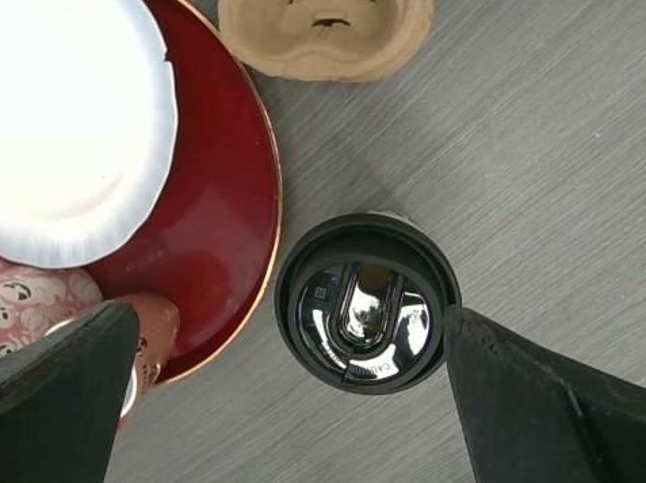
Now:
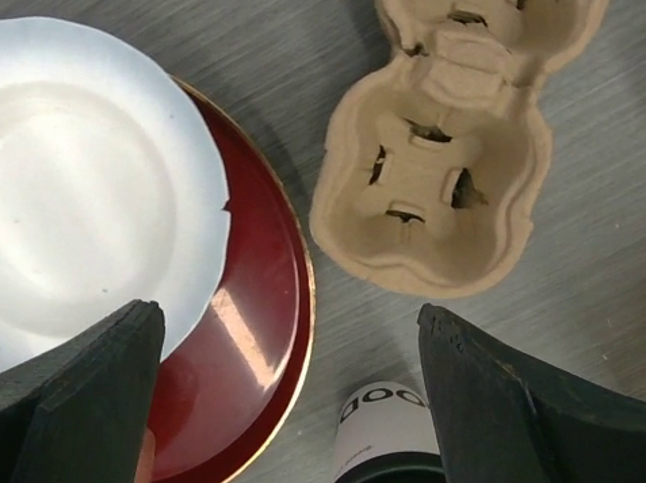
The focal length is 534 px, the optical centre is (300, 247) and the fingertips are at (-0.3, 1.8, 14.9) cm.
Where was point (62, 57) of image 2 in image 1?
out of view
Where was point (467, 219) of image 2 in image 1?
[382, 3]
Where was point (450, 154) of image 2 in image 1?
out of view
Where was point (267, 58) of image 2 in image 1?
out of view
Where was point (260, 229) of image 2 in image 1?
[220, 88]
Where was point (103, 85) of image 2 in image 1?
out of view
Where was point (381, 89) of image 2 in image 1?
out of view
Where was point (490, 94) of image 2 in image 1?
out of view
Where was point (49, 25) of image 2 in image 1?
out of view
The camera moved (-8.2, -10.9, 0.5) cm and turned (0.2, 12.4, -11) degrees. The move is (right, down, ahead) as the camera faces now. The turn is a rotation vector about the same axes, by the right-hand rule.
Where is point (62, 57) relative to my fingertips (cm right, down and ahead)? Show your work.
Match in image 1: out of view, so can't triangulate
Depth by eye ≈ 28.0 cm
Right of the camera ≈ -12.6 cm
Down from the camera ≈ -10.1 cm
From the fingertips = (right, down, depth) - fingertips = (-12.6, -10.1, 28.0) - (-0.3, 1.8, 14.9) = (-12.3, -11.9, 13.1) cm
Between the fingers? no
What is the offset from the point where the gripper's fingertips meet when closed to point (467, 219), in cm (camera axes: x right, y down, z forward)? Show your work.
Match in image 1: (382, 3)
Lens distortion: small
Without the rotation = (382, 3) rotated by (-0.2, -12.4, 11) degrees = (310, 19)
Parallax in y = 19 - 219 = -200 px
Pixels from centre = 19 - 247 = -228 px
Depth = (focal length * move down - pixels from centre * move ahead) / parallax = (534 * (-10.9) - (-228) * 0.5) / (-200) = (-5820.6 - (-114)) / (-200) = -5706.6 / (-200) = 28.5 cm
Right of the camera = (x - centre x) * depth / focal length = (467 - 300) * 28.5 / 534 = 8.9 cm
Down from the camera = (y - centre y) * depth / focal length = (219 - 247) * 28.5 / 534 = -1.5 cm
From the fingertips = (right, down, depth) - fingertips = (8.9, -1.5, 28.5) - (-0.3, 1.8, 14.9) = (9.2, -3.3, 13.6) cm
Between the fingers? no
